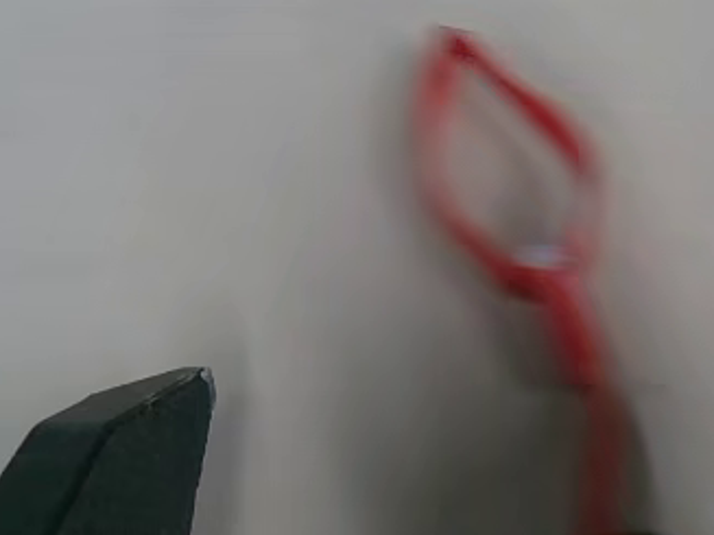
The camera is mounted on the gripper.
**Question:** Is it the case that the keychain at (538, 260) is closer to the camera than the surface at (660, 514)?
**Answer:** no

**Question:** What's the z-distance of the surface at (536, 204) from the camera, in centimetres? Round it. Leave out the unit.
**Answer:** 14

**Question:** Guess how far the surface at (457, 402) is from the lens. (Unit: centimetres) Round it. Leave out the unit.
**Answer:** 12

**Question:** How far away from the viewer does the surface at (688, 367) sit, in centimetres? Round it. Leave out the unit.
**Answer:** 12

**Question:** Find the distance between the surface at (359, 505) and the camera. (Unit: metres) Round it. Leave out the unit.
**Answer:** 0.11

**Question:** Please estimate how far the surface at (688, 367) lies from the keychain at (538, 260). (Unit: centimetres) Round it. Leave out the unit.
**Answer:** 3

